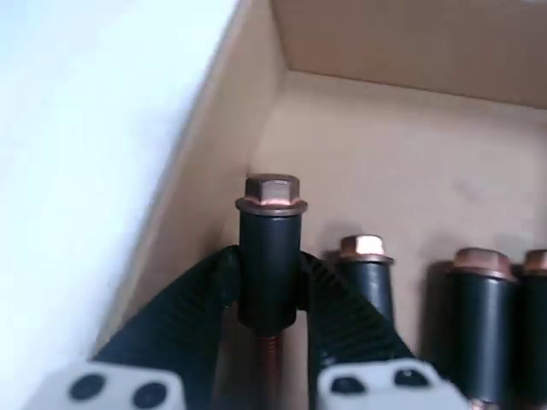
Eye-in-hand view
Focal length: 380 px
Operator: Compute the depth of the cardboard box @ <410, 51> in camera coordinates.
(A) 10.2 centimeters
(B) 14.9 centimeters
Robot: (B) 14.9 centimeters
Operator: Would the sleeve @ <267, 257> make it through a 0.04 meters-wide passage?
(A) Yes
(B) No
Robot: (A) Yes
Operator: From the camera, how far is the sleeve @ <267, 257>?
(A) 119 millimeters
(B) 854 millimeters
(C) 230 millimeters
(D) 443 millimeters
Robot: (A) 119 millimeters
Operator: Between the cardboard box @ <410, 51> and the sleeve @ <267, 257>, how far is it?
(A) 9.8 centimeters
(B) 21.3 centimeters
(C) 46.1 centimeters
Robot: (A) 9.8 centimeters
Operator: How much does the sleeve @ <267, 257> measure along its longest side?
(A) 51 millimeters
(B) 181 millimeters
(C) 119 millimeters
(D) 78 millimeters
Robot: (A) 51 millimeters
